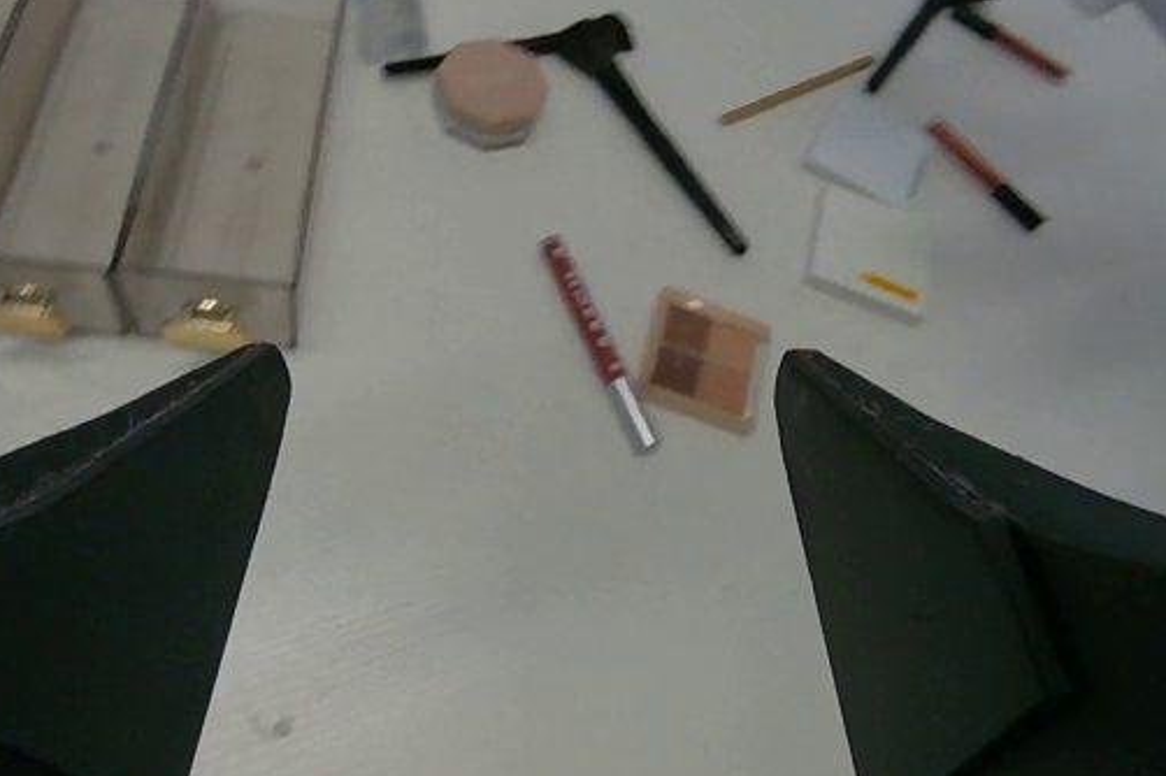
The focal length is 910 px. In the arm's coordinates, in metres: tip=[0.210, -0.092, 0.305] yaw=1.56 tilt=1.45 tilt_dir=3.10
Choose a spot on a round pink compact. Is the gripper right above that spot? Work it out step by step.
Round pink compact: pixel (488, 82)
Where the gripper would land: (394, 650)
Gap right in the picture ≈ 0.021 m
Gap up in the picture ≈ 0.308 m
Picture right, in the arm's axes = (cos(yaw), sin(yaw)) = (cos(1.56), sin(1.56)) = (0.011, 1.000)
Picture up, in the arm's axes = (-sin(yaw), cos(yaw)) = (-1.000, 0.011)
Move = gap right × picture right + gap up × picture up = 0.021 × (0.011, 1.000) + 0.308 × (-1.000, 0.011) = (-0.308, 0.024) m
New position = tip + move = (0.210, -0.092) + (-0.308, 0.024) = (-0.098, -0.068) m
Distance to move = √((-0.308)² + 0.024²) = 0.309 m
Lined up (within 0.02 m)? 0.309 ≥ 0.02, so no
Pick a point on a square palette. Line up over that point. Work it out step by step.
Square palette: pixel (704, 349)
Where the gripper would land: (394, 650)
Gap right in the picture ≈ 0.153 m
Gap up in the picture ≈ 0.161 m
Picture right, in the arm's axes = (cos(yaw), sin(yaw)) = (cos(1.56), sin(1.56)) = (0.011, 1.000)
Picture up, in the arm's axes = (-sin(yaw), cos(yaw)) = (-1.000, 0.011)
Move = gap right × picture right + gap up × picture up = 0.153 × (0.011, 1.000) + 0.161 × (-1.000, 0.011) = (-0.159, 0.155) m
New position = tip + move = (0.210, -0.092) + (-0.159, 0.155) = (0.051, 0.063) m
Distance to move = √((-0.159)² + 0.155²) = 0.222 m
Lined up already (within 0.02 m)? 0.222 ≥ 0.02, so no
